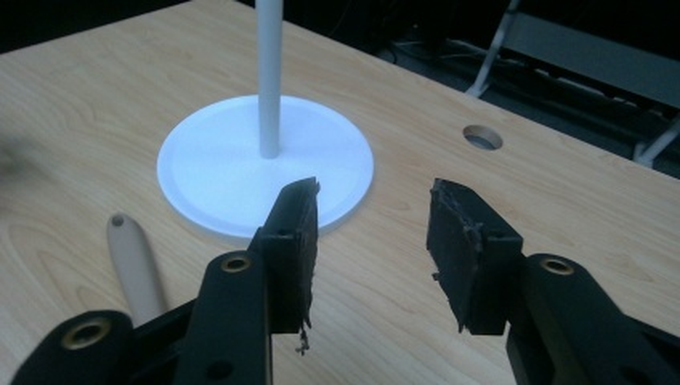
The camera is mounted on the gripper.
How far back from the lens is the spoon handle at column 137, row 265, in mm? 247 mm
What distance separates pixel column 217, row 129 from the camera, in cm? 36.7 cm
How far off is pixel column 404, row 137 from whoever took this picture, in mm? 410 mm
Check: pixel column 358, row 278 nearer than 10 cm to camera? nope
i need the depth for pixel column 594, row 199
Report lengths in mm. 372 mm
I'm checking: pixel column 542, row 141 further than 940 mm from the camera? nope
